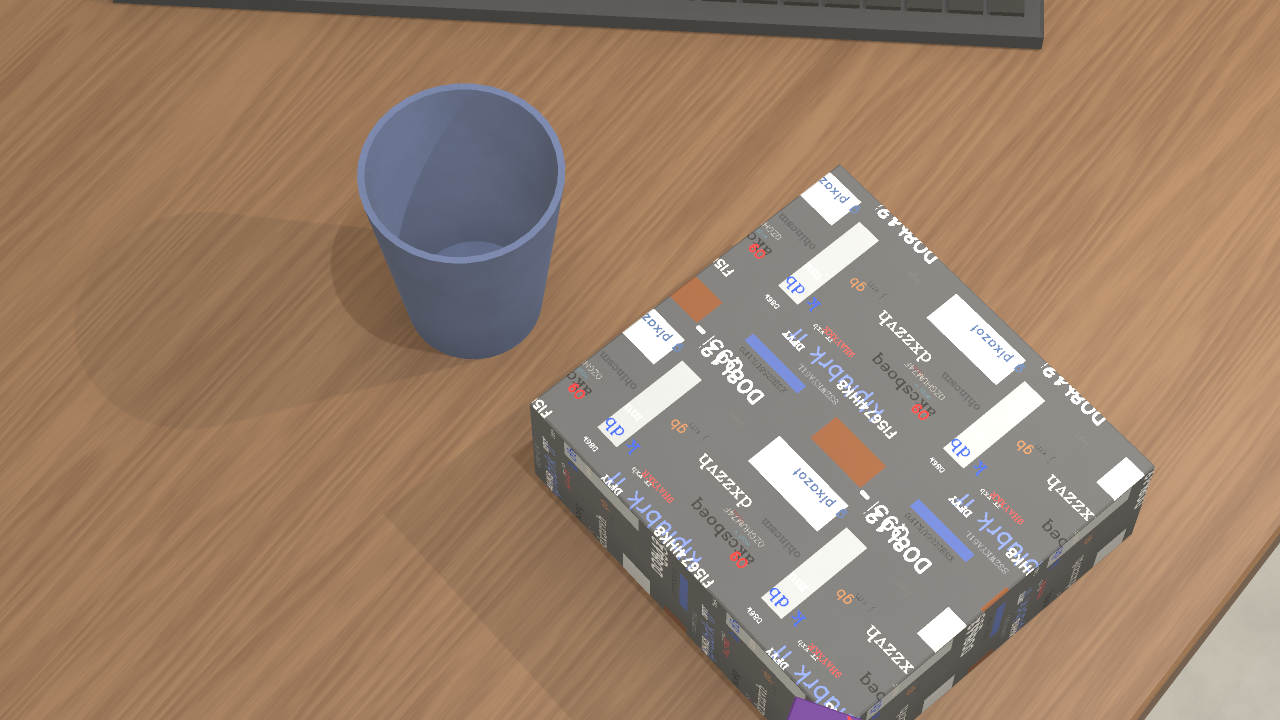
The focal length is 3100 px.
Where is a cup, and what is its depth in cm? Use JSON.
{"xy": [465, 204], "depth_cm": 136.8}
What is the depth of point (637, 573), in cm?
131.1
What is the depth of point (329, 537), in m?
1.33
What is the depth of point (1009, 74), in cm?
143.5
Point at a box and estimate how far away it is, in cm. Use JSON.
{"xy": [837, 463], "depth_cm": 126.8}
